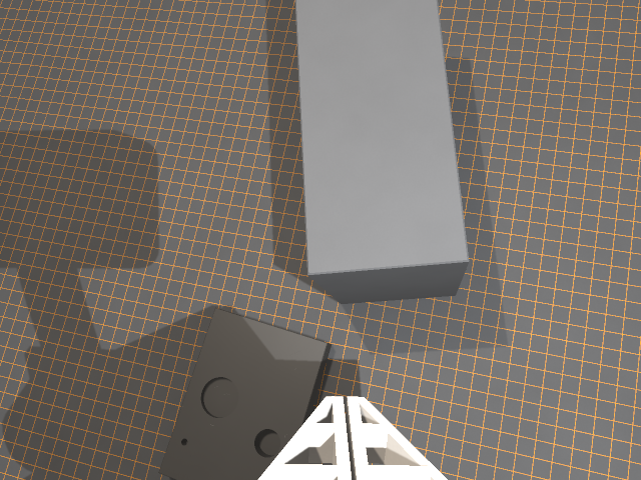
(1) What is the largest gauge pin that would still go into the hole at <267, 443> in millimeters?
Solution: 17
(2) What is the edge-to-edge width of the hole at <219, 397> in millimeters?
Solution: 26
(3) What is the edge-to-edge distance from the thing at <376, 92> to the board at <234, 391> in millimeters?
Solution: 28
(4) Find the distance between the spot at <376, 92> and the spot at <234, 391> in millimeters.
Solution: 212
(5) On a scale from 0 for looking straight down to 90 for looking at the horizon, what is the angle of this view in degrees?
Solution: 17
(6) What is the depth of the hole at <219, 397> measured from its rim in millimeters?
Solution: 5
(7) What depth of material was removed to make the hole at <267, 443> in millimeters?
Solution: 10
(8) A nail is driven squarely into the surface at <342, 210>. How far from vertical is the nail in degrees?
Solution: 0
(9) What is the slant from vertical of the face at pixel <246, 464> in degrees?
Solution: 90
